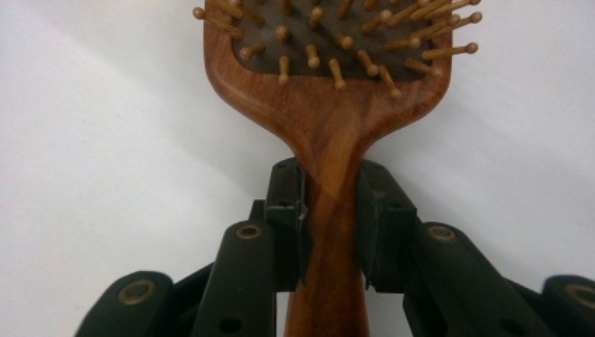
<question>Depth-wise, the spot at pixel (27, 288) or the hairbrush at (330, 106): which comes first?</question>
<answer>hairbrush at (330, 106)</answer>
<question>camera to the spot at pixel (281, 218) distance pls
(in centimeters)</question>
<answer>7.0</answer>
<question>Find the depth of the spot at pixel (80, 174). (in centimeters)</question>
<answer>13.4</answer>
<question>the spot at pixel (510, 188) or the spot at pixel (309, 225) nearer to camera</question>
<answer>spot at pixel (309, 225)</answer>
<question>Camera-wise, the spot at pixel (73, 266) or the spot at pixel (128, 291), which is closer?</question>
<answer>spot at pixel (128, 291)</answer>
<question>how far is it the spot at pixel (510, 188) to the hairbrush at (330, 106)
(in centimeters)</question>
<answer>11.0</answer>
